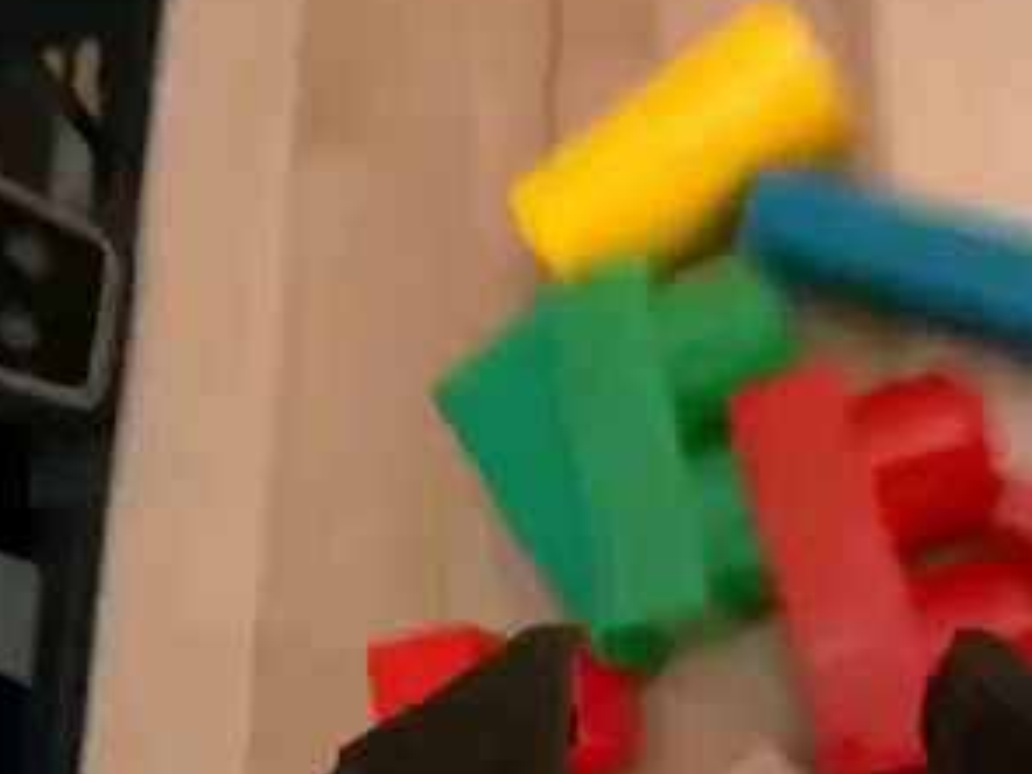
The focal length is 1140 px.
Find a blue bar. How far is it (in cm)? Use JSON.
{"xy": [963, 278], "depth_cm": 18.0}
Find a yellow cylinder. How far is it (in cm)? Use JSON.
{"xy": [683, 134], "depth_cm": 19.6}
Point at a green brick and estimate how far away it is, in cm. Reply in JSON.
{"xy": [603, 464], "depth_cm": 18.3}
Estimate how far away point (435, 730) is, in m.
0.079
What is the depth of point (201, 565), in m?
0.247
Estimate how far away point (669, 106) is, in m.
0.197
